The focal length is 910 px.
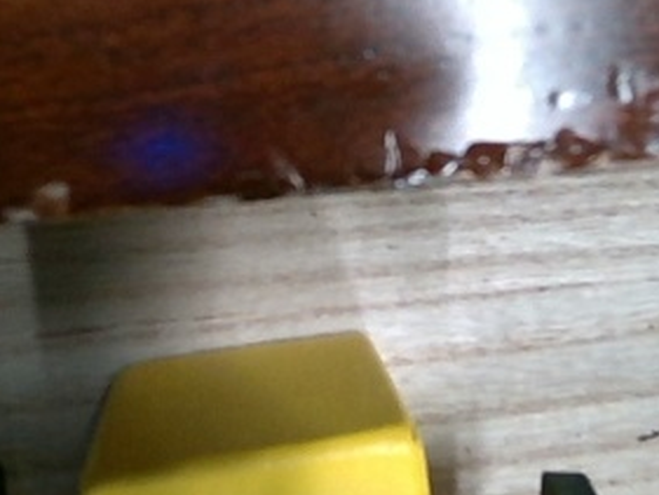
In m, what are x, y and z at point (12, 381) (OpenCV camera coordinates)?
(-0.060, 0.025, 0.175)

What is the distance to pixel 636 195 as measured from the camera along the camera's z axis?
7.12 inches

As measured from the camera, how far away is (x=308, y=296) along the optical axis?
0.178 m

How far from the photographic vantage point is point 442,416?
18.6 centimetres

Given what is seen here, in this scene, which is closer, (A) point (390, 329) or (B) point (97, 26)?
(B) point (97, 26)

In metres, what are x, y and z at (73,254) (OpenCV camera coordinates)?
(-0.048, 0.001, 0.171)

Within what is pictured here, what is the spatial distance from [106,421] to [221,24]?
0.088 metres

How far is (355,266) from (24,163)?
10.2 cm

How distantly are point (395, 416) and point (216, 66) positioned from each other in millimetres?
73

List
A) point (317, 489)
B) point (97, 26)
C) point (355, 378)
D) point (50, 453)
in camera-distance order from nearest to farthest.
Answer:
point (97, 26) → point (317, 489) → point (355, 378) → point (50, 453)

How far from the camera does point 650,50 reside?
0.086 meters

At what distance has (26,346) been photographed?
0.569 feet

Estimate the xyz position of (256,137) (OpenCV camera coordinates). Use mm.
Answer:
(-7, -10, 84)

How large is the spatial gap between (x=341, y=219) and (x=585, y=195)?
0.161ft

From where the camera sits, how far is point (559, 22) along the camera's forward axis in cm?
8.5

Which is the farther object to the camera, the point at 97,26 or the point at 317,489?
the point at 317,489

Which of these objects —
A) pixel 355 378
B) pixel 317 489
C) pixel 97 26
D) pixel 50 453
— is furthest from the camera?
pixel 50 453

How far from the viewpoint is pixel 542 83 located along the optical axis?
8.6 centimetres

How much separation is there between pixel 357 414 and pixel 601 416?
0.073 m

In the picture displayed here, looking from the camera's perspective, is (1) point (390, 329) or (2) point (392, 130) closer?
(2) point (392, 130)

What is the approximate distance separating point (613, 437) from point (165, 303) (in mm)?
96

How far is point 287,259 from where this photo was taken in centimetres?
17.6

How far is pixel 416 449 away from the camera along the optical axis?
0.437ft
